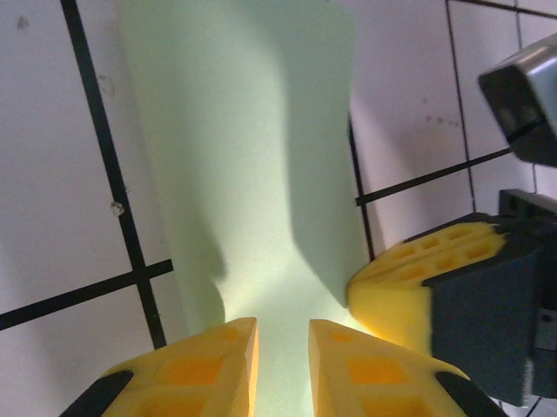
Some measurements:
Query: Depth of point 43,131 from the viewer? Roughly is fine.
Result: Roughly 4 in.
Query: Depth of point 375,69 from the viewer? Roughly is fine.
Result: Roughly 6 in.
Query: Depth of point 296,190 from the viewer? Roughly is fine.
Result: Roughly 5 in.
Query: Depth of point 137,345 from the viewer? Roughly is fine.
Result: Roughly 4 in.
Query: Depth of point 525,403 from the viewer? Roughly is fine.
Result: Roughly 5 in.
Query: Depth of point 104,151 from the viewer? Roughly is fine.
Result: Roughly 4 in.
